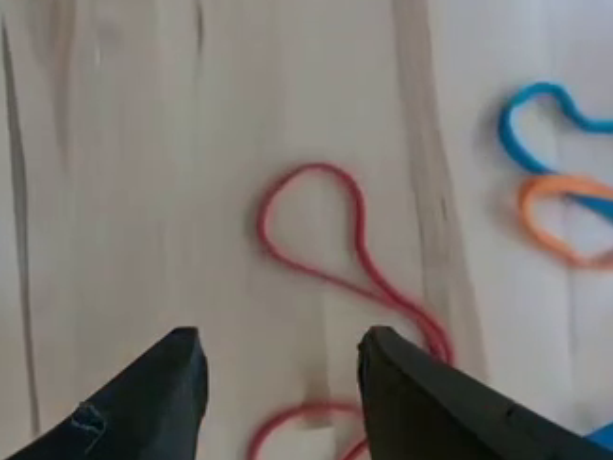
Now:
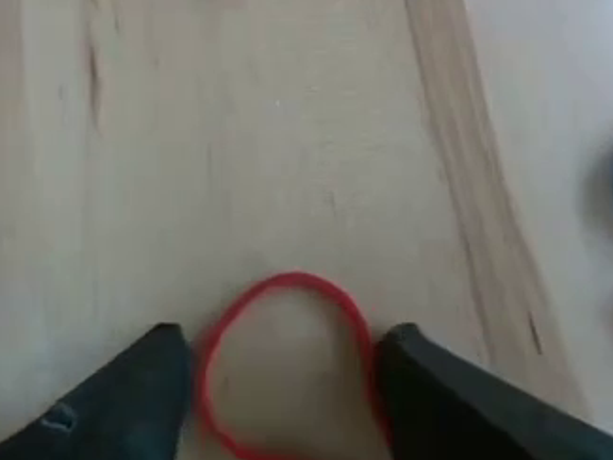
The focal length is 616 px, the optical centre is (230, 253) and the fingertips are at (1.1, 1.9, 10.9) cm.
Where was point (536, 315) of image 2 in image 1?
[445, 196]
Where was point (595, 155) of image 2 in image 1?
[489, 106]
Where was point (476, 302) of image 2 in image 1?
[413, 184]
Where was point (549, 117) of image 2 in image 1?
[469, 85]
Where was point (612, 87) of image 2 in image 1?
[505, 68]
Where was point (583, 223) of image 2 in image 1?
[477, 146]
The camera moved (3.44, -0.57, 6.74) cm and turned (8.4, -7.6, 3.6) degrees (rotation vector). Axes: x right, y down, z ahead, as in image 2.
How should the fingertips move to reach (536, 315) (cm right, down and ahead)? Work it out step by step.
Match in image 1: (445, 196)
Lens distortion: small
With the camera's turn undone = (445, 196) rotated by (-8.4, 7.6, -3.6) degrees = (539, 269)
Parallax in y = 269 - 315 = -46 px
Pixels from centre = 269 - 253 = 16 px
Depth = (focal length × move down - pixels from centre × move ahead) / parallax = (616 × (-0.57) - 16 × 6.74) / (-46) = (-351.12 - 107.84) / (-46) = -458.96 / (-46) = 10.0 cm
Right of the camera = (x - centre x) × depth / focal length = (536 - 230) × 10.0 / 616 = 5.0 cm
Down from the camera = (y - centre y) × depth / focal length = (315 - 253) × 10.0 / 616 = 1.0 cm
Offset = (right, down, depth) - fingertips = (5.0, 1.0, 10.0) - (1.1, 1.9, 10.9) = (3.9, -0.9, -0.9) cm
Would the fingertips close on that exact spot? maybe
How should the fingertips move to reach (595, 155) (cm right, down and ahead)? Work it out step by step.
Match in image 1: (489, 106)
Lens distortion: small
With the camera's turn undone = (489, 106) rotated by (-8.4, 7.6, -3.6) degrees = (575, 173)
Parallax in x = 575 - 595 = -20 px
Pixels from centre = 575 - 230 = 345 px
Depth = (focal length × move right - pixels from centre × move ahead) / parallax = (616 × 3.44 - 345 × 6.74) / (-20) = (2119.04 - 2325.3) / (-20) = -206.26 / (-20) = 10.3 cm
Right of the camera = (x - centre x) × depth / focal length = (595 - 230) × 10.3 / 616 = 6.1 cm
Down from the camera = (y - centre y) × depth / focal length = (155 - 253) × 10.3 / 616 = -1.6 cm
Offset = (right, down, depth) - fingertips = (6.1, -1.6, 10.3) - (1.1, 1.9, 10.9) = (5.0, -3.5, -0.6) cm
Would the fingertips close on that exact spot? no
